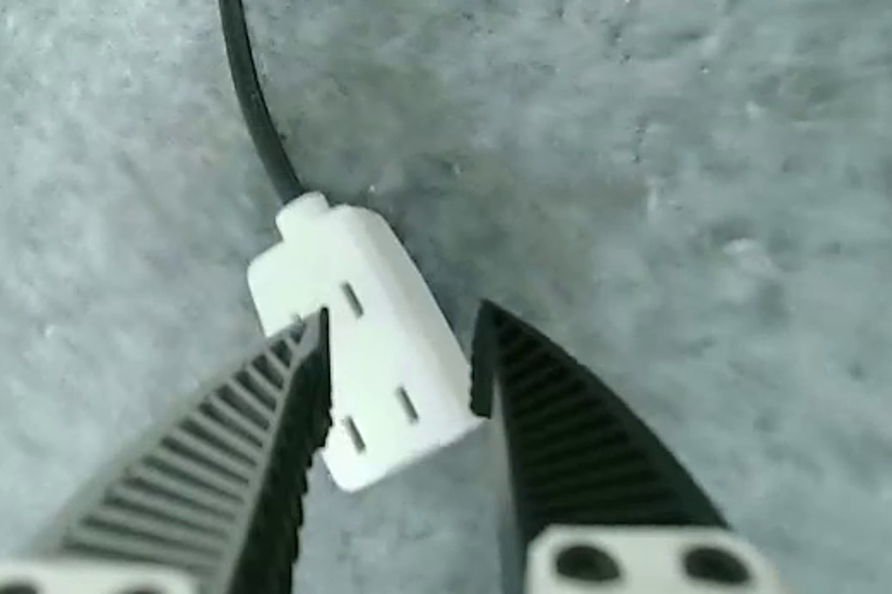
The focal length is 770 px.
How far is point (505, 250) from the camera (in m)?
0.160
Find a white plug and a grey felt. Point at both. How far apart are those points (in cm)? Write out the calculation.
White plug: pixel (341, 261), depth ≈ 15.8 cm
Grey felt: pixel (624, 47), depth ≈ 15.3 cm
Gap in the image plane ≈ 7.1 cm
Depth gap = 15.8 − 15.3 = 0.5 cm
Total distance = √(gap in the image plane² + depth gap²) = √(7.1² + 0.5²) = 7.1 cm
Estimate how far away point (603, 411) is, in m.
0.099
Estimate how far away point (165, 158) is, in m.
0.186
